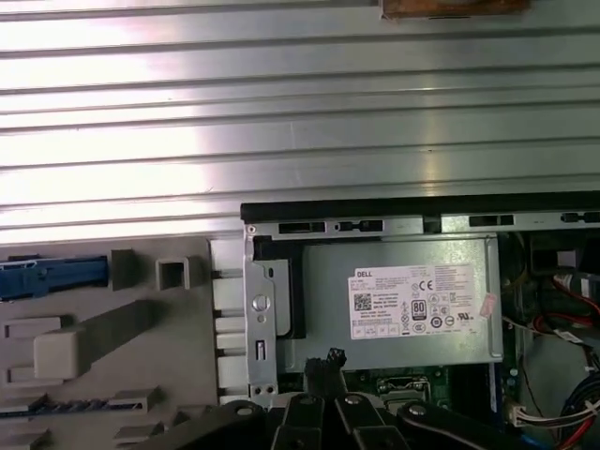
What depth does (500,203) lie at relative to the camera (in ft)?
0.698

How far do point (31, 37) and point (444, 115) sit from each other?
43.2cm

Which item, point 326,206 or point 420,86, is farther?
point 420,86

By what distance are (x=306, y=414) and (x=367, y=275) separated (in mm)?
127

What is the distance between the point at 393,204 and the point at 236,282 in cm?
21.1

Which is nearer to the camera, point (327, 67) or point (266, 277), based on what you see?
point (266, 277)

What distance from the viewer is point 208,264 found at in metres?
0.369

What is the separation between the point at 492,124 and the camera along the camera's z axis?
0.383 m

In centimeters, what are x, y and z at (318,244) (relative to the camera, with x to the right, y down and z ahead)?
(1.1, 0.9, 21.7)

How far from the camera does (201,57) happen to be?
37.7cm

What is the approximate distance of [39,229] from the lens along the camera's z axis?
371 millimetres

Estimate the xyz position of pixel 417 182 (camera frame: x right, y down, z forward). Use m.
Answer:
(0.121, -0.048, 0.380)

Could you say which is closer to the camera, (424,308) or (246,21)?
(424,308)

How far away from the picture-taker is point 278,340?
21.7 cm

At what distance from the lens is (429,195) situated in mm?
381

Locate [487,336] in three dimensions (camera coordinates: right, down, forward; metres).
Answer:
(0.113, 0.064, 0.222)

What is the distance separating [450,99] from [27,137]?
0.435 m

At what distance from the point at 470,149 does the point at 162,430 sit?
41.8 cm

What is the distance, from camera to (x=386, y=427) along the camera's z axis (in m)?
0.094

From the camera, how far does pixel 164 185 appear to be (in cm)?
37.4

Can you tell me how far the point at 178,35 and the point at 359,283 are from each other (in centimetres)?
32.2
